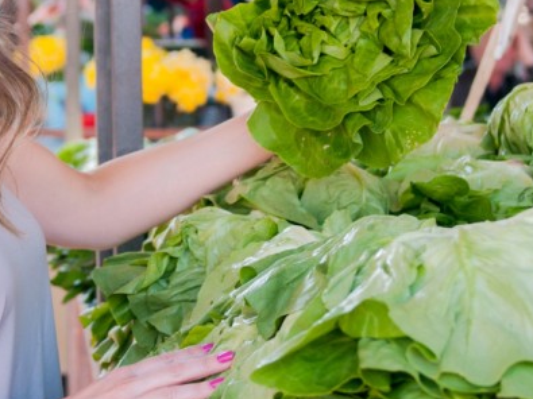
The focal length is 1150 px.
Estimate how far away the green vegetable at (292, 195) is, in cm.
202.3
